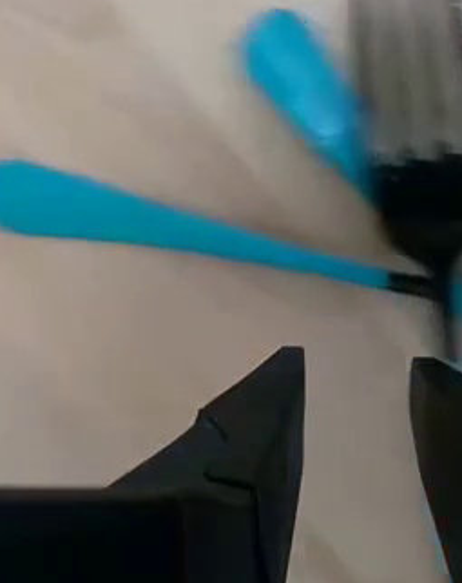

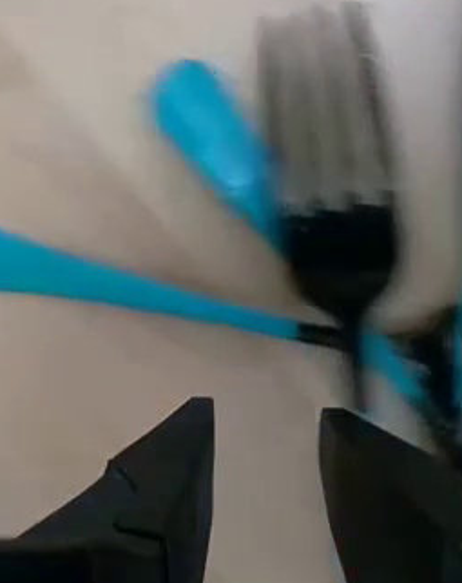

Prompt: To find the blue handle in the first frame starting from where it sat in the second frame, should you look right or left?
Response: right

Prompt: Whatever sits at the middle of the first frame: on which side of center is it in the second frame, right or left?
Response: left

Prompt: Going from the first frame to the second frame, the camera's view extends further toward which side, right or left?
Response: right

